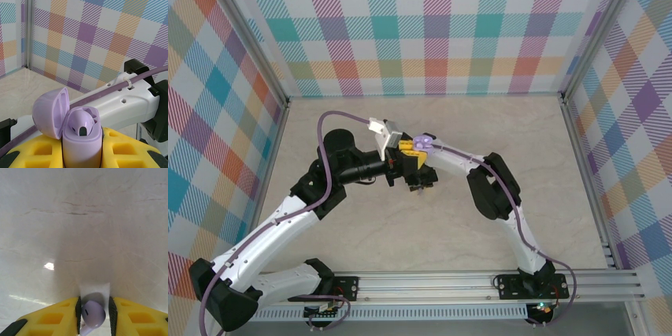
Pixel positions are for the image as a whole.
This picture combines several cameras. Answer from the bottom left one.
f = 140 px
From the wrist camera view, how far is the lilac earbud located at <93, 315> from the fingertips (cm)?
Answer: It measures 0.9 centimetres.
